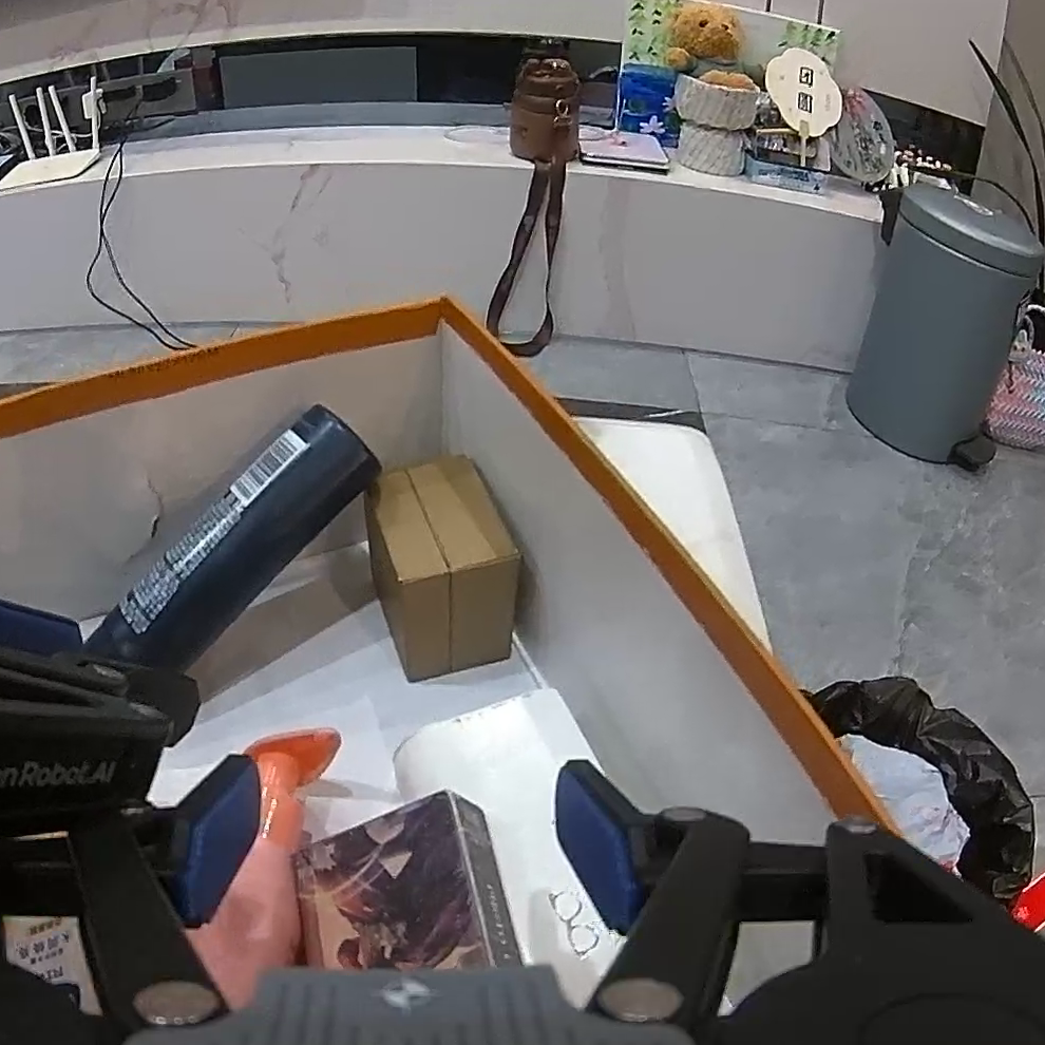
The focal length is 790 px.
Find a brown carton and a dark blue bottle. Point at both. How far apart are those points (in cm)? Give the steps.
Brown carton: at (444, 573), depth ~ 26.0 cm
Dark blue bottle: at (233, 531), depth ~ 26.9 cm
Difference across the image ~ 7.4 cm
Depth difference = 26.9 - 26.0 = 0.9 cm
Total distance = sqrt(difference across the image**2 + depth difference**2) = sqrt(7.4**2 + 0.9**2) = 7.5 cm
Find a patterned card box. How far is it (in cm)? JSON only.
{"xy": [413, 890], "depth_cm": 20.1}
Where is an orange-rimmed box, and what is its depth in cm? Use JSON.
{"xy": [628, 513], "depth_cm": 20.5}
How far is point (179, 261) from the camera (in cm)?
126.4
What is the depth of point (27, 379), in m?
1.273
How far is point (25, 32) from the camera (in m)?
1.153
